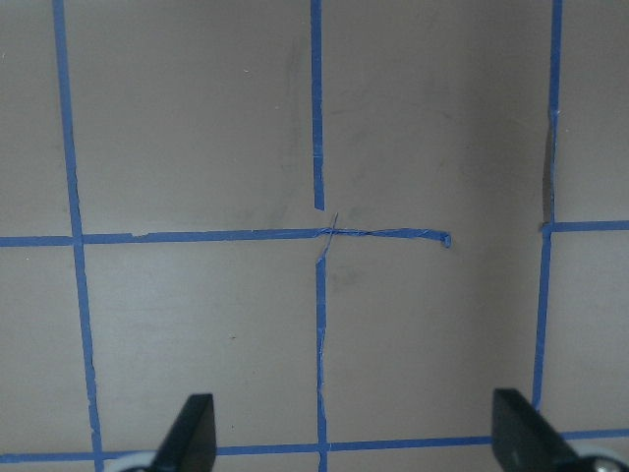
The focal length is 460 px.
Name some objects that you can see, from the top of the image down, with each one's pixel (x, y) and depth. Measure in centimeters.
- blue tape: [556, 23]; 44.1 cm
- blue tape: [318, 126]; 44.8 cm
- blue tape: [592, 226]; 47.3 cm
- blue tape: [306, 233]; 46.4 cm
- blue tape: [36, 241]; 45.4 cm
- blue tape: [78, 252]; 45.7 cm
- blue tape: [541, 335]; 49.0 cm
- blue tape: [581, 435]; 51.0 cm
- blue tape: [463, 441]; 50.5 cm
- blue tape: [308, 447]; 50.0 cm
- blue tape: [68, 456]; 49.1 cm

